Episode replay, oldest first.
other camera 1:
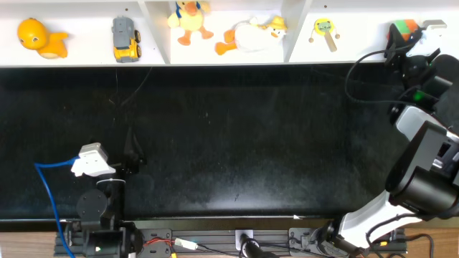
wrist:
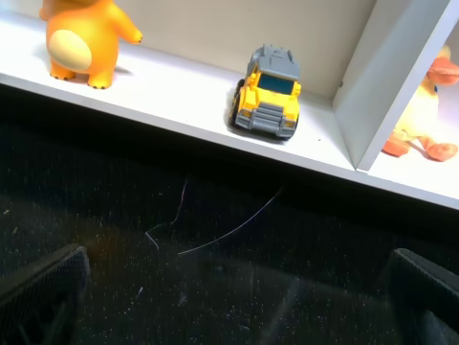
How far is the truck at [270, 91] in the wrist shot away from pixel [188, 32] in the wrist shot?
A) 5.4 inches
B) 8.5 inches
B
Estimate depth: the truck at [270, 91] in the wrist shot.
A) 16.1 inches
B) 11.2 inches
B
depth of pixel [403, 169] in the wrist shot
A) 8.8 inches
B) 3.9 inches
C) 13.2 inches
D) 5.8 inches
C
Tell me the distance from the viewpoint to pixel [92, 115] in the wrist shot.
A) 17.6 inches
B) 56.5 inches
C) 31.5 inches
A
